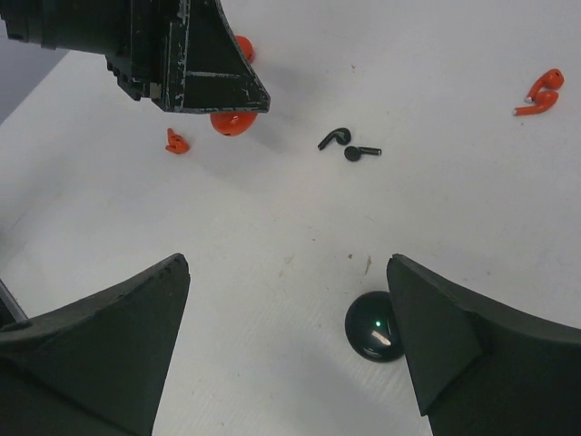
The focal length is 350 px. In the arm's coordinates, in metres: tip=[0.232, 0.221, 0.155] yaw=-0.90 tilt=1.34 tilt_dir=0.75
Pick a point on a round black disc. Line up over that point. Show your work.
Round black disc: at (376, 325)
Spot straight below the gripper: (344, 315)
Offset right in the image ≈ 0.023 m
Offset up in the image ≈ -0.009 m
Image right, in the arm's axes = (cos(yaw), sin(yaw)) = (cos(-0.90), sin(-0.90)) = (0.622, -0.783)
Image up, in the arm's axes = (-sin(yaw), cos(yaw)) = (0.783, 0.622)
Move = offset right × image right + offset up × image up = 0.023 × (0.622, -0.783) + (-0.009) × (0.783, 0.622) = (0.007, -0.024) m
Goal = tip + move = (0.232, 0.221) + (0.007, -0.024) = (0.239, 0.197) m
Distance to move = √(0.007² + (-0.024)²) = 0.025 m
Lined up already (within 0.02 m)? 0.025 ≥ 0.02, so no
